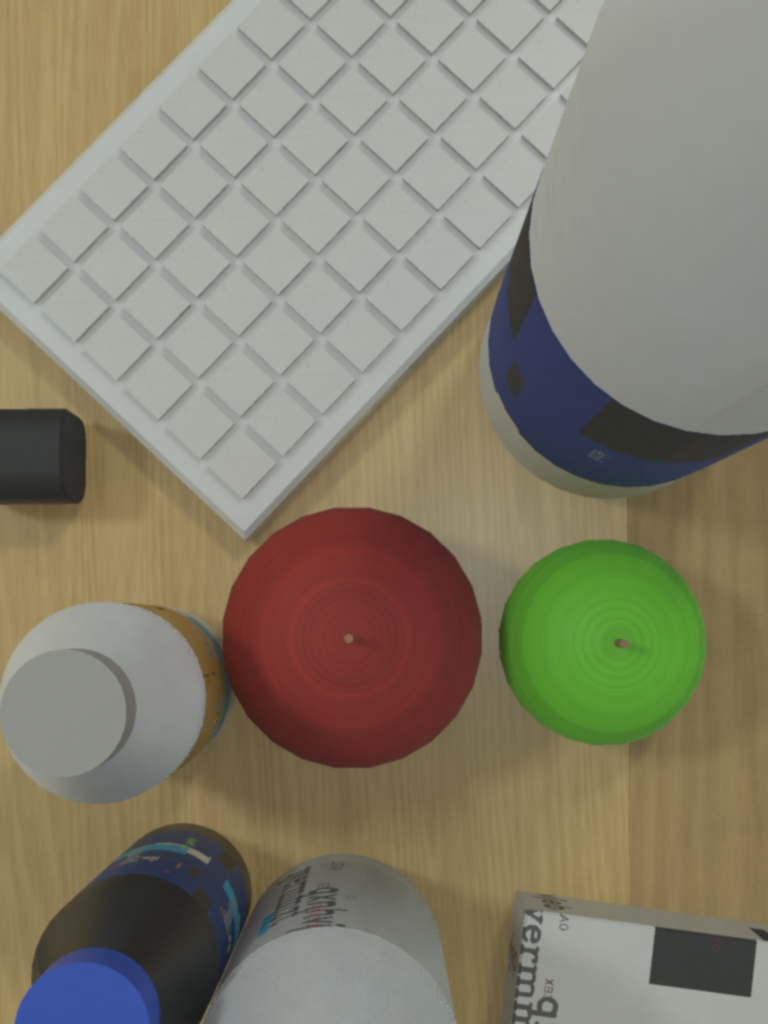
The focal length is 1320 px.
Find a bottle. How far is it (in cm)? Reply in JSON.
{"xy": [113, 698], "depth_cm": 31.3}
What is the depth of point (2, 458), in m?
0.415
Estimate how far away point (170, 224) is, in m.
0.438
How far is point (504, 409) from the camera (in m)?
0.408
